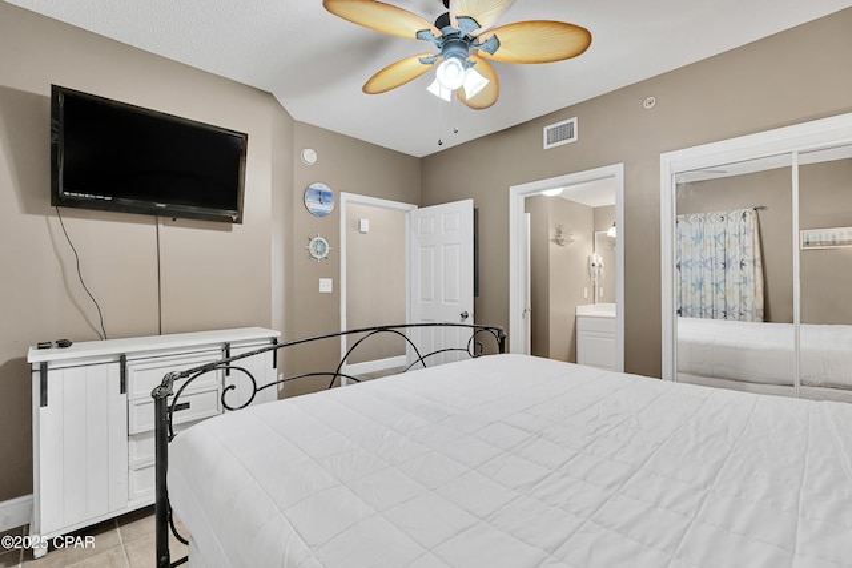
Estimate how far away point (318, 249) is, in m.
3.471
